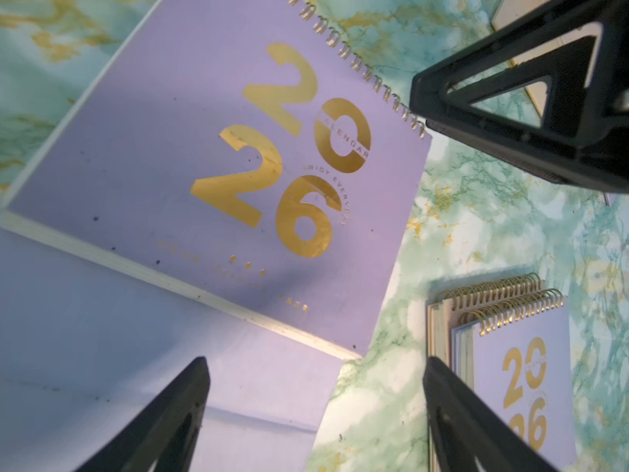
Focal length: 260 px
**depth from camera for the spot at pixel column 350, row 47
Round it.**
0.15 metres

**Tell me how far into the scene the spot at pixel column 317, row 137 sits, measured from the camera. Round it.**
0.13 metres

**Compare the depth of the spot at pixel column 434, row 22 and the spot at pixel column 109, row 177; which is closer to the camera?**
The spot at pixel column 109, row 177

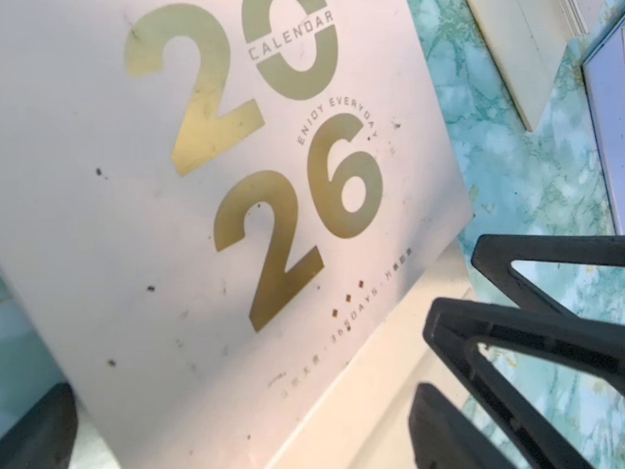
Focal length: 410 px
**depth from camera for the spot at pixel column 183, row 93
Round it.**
0.10 metres

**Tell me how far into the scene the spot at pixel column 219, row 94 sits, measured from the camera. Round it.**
0.10 metres

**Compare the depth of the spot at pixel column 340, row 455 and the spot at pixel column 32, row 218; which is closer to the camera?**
The spot at pixel column 32, row 218

